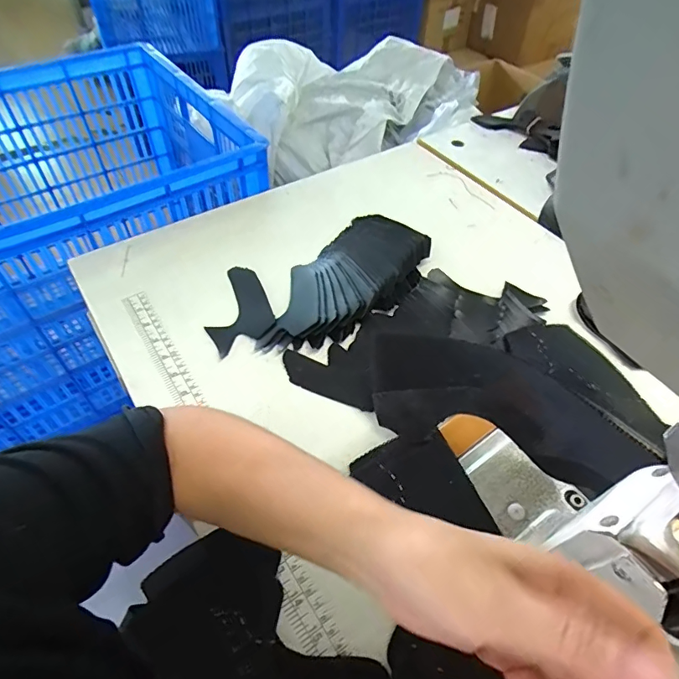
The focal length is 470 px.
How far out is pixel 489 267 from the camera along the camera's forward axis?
543 mm

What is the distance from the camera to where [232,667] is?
29.3 centimetres

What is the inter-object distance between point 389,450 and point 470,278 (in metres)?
0.237

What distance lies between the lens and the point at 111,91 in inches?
35.21

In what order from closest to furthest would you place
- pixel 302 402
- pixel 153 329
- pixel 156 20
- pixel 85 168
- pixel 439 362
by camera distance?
1. pixel 439 362
2. pixel 302 402
3. pixel 153 329
4. pixel 85 168
5. pixel 156 20

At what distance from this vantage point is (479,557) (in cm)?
18.8

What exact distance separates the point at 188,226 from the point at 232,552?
16.01 inches

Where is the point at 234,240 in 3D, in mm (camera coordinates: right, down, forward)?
(-128, -121, 569)

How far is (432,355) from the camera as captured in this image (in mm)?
373

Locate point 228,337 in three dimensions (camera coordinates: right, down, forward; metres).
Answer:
(-0.114, -0.002, 0.478)

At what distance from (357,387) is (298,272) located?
166mm

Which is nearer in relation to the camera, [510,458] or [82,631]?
[82,631]

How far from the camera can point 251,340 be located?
1.559 feet

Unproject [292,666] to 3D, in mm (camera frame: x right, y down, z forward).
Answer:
(-29, 207, 295)

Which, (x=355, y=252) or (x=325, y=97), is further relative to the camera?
(x=325, y=97)

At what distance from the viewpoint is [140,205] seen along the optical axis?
0.598m

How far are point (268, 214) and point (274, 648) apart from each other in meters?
0.470

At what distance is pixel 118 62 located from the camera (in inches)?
32.25

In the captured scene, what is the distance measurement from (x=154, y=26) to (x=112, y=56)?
4.455ft

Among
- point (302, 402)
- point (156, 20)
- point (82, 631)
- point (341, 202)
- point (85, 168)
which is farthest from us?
point (156, 20)

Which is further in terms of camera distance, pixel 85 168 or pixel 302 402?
pixel 85 168

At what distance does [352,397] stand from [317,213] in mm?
322

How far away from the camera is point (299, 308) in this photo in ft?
1.611
